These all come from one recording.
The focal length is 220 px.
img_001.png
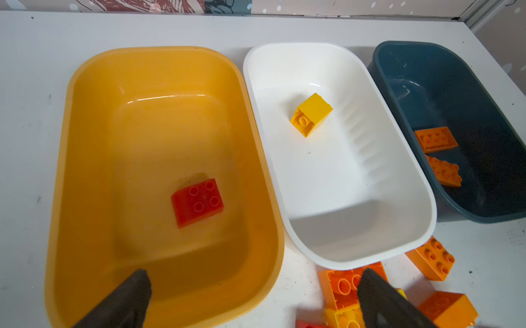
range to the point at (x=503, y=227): 31.6 cm
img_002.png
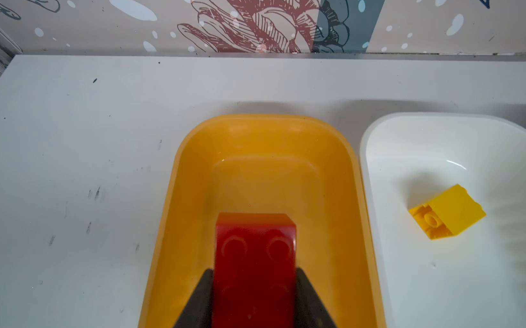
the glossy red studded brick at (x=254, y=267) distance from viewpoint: 7.9 cm
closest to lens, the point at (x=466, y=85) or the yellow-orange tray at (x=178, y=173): the yellow-orange tray at (x=178, y=173)
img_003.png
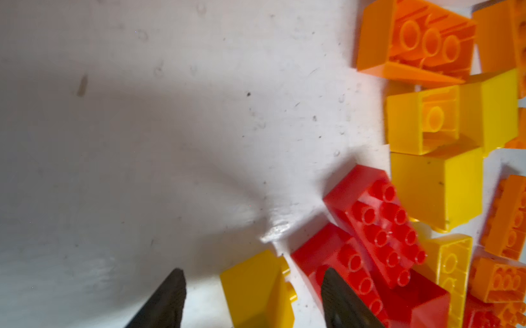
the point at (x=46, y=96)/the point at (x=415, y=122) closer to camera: the point at (x=46, y=96)
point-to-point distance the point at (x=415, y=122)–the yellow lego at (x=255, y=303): 11.7 cm
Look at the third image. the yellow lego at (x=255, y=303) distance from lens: 9.3 cm
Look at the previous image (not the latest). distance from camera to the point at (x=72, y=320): 20.1 cm
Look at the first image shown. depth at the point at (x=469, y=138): 33.4 cm
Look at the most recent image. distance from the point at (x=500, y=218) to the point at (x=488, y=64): 11.8 cm
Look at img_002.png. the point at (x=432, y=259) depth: 22.1 cm
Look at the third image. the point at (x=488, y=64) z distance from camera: 16.3 cm
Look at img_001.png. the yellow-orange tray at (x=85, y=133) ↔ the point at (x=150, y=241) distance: 11.3 cm
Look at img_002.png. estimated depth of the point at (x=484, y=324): 20.2 cm
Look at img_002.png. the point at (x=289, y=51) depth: 36.4 cm
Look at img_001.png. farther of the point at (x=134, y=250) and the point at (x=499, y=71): the point at (x=499, y=71)
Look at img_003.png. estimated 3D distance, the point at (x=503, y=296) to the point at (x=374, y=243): 17.7 cm
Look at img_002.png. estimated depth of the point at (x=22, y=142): 27.3 cm
